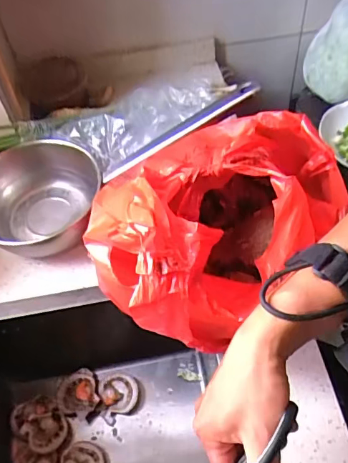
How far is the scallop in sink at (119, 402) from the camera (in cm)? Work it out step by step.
Endpoints: (113, 374), (113, 426)
Real size ~ 8.9 cm
Size in pixels = 426 - 374 = 52 px
Focal length ~ 450 px
Distance = focal length * real size / size in pixels = 450 * 8.9 / 52 = 77.0 cm
